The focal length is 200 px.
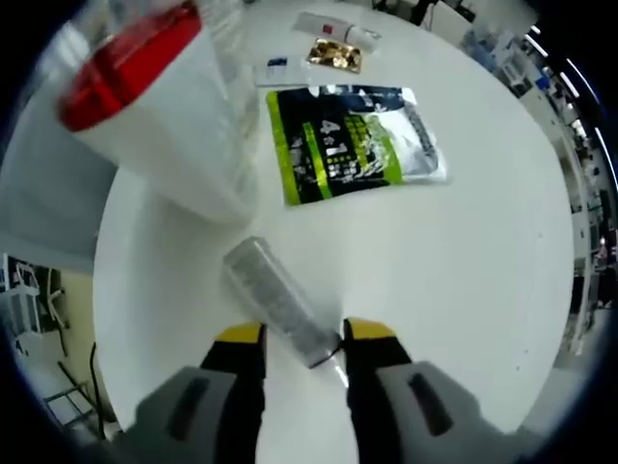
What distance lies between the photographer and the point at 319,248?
137 millimetres

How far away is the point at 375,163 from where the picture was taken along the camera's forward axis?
0.147 metres

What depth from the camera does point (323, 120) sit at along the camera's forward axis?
15.1 centimetres

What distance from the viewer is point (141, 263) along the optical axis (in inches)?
4.93

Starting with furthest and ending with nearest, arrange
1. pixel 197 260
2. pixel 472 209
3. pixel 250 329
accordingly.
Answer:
pixel 472 209 > pixel 197 260 > pixel 250 329

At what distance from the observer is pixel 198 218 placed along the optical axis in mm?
135

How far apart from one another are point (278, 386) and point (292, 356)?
1.19 inches

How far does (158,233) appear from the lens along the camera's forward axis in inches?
5.14

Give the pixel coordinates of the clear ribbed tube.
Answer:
(277, 300)

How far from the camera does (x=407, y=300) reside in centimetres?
13.4

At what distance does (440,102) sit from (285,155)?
0.213 metres

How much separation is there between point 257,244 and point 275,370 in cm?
9.4

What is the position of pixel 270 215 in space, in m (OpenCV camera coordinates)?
(-0.025, -0.011, 0.138)

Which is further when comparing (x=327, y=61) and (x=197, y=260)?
(x=327, y=61)

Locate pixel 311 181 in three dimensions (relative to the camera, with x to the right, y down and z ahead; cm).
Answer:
(0.3, -3.6, 14.2)

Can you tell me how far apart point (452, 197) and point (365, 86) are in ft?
0.458

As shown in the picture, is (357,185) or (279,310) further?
(357,185)

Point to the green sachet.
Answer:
[353,143]

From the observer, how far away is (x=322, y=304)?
0.131m
